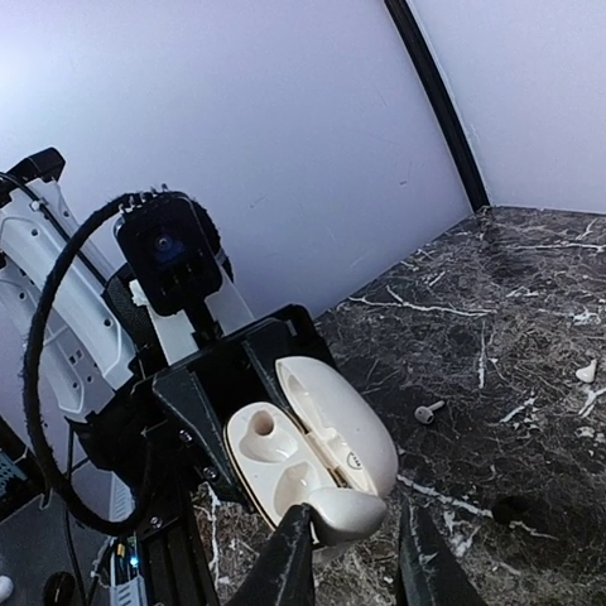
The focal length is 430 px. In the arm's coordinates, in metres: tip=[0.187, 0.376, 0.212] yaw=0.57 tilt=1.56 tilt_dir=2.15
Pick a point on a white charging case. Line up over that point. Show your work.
White charging case: at (325, 455)
Where the gripper would land: (355, 523)
Offset right in the picture ≈ -0.008 m
Offset up in the picture ≈ 0.023 m
Picture right, in the arm's axes = (cos(yaw), sin(yaw)) = (cos(0.57), sin(0.57)) = (0.842, 0.540)
Picture up, in the arm's axes = (-sin(yaw), cos(yaw)) = (-0.540, 0.842)
Move = offset right × picture right + offset up × picture up = -0.008 × (0.842, 0.540) + 0.023 × (-0.540, 0.842) = (-0.019, 0.015) m
Target = tip + move = (0.187, 0.376) + (-0.019, 0.015) = (0.168, 0.391) m
Length of the move = √((-0.019)² + 0.015²) = 0.024 m
Lined up before moving (within 0.02 m)? 0.024 ≥ 0.02, so no
